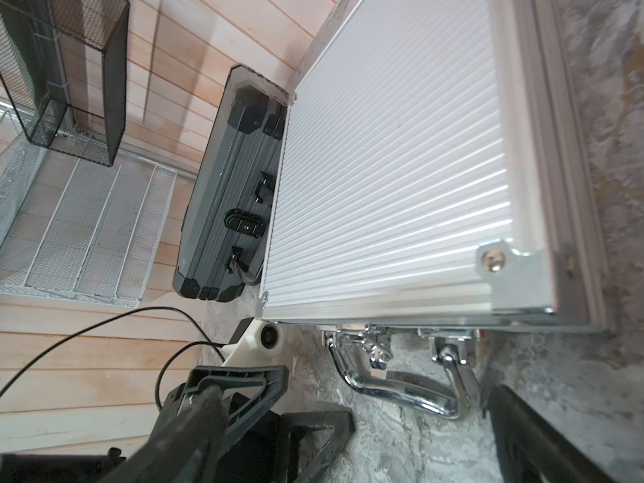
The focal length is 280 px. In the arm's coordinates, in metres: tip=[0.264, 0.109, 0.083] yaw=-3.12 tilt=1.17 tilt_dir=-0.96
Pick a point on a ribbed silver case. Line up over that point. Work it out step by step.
Ribbed silver case: at (391, 171)
Going straight down, the gripper lands at: (479, 395)
Error right in the picture: about 0.008 m (as if seen from straight overhead; perspective puts the point's pixel left of the landing spot)
Error up in the picture: about 0.091 m
Picture right, in the arm's axes = (cos(yaw), sin(yaw)) = (cos(-3.12), sin(-3.12)) = (-1.000, -0.022)
Picture up, in the arm's axes = (-sin(yaw), cos(yaw)) = (0.022, -1.000)
Move = error right * picture right + error up * picture up = 0.008 * (-1.000, -0.022) + 0.091 * (0.022, -1.000) = (-0.006, -0.091) m
New position = tip + move = (0.264, 0.109) + (-0.006, -0.091) = (0.258, 0.018) m
Distance to move = sqrt((-0.006)^2 + (-0.091)^2) = 0.091 m
Lined up before moving (within 0.02 m)? 0.091 >= 0.02, so no
